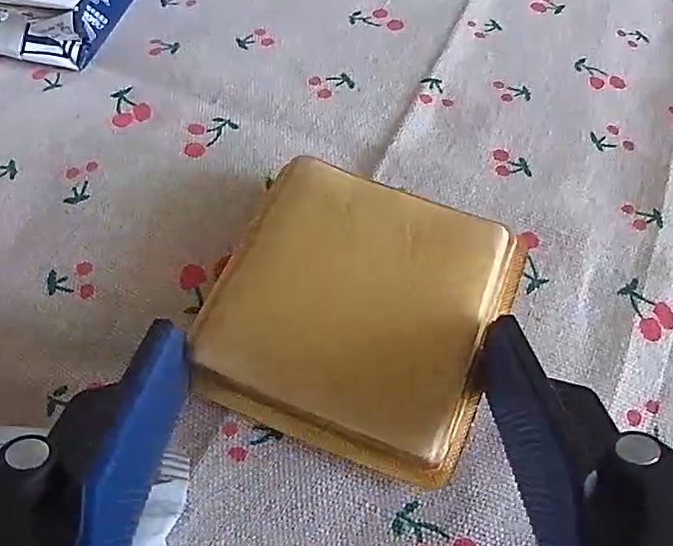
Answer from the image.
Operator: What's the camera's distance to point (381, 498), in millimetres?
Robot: Point (381, 498) sits about 118 mm away.
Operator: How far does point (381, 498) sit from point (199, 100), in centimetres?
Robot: I get 12.2 cm.
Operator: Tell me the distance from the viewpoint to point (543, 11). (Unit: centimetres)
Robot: Looks like 20.0 cm.
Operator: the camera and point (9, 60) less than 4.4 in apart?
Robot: Nope
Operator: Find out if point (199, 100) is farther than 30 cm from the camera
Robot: Nope
